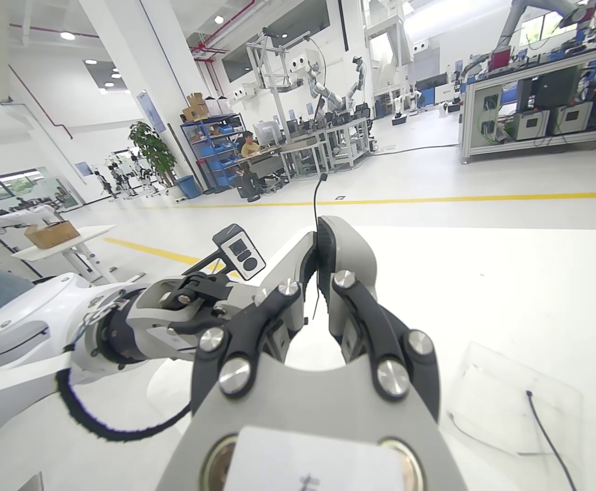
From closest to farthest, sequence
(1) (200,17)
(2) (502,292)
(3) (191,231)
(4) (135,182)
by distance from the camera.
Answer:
(2) (502,292)
(3) (191,231)
(1) (200,17)
(4) (135,182)

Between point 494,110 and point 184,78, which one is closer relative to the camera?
point 494,110

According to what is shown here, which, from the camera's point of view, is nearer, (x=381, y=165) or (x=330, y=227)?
(x=330, y=227)

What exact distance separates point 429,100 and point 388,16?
84.84 inches

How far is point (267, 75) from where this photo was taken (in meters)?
3.793

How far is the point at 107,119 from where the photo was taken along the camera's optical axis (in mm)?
5473

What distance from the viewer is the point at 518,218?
1584 millimetres

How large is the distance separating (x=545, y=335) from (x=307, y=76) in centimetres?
425.3

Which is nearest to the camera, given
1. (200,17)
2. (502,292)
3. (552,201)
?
(502,292)

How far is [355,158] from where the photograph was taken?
3.983 meters

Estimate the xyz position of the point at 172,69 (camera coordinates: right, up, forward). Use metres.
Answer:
(-2.780, 3.103, 4.027)

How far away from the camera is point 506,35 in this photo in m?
2.404

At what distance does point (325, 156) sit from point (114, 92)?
6132mm

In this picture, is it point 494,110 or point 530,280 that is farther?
point 494,110

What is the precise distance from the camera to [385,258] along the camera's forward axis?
0.515 metres

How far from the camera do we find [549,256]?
39.9cm

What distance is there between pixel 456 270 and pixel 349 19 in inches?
258.68

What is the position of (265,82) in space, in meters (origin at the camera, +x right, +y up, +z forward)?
(-0.927, 2.729, 3.817)

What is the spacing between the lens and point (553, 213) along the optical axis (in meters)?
1.529

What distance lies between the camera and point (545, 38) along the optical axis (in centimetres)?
250.7

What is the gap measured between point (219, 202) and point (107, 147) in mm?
4172

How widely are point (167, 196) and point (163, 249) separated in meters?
3.439

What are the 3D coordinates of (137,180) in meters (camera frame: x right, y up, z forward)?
(-4.927, 1.361, 5.733)
